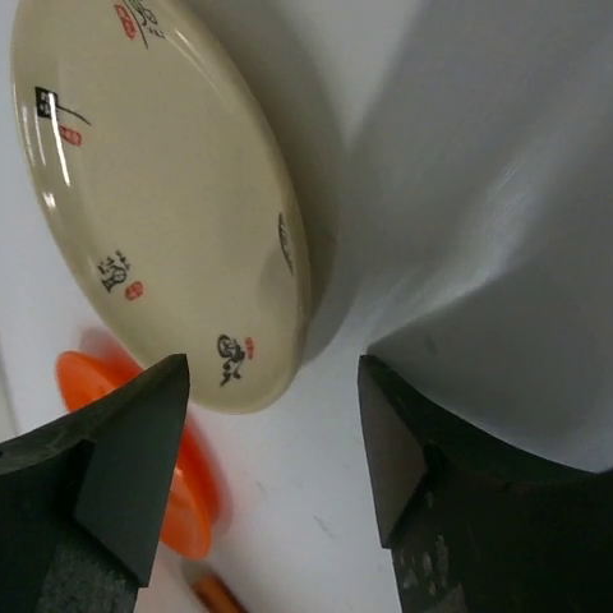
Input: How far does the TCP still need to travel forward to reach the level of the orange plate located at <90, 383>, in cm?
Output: The forward distance from the fingertips along the tool axis to the orange plate located at <90, 383> is 7.6 centimetres.
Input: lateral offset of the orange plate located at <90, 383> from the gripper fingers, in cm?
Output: Measured left/right from the fingertips, the orange plate located at <90, 383> sits 11.8 centimetres left.
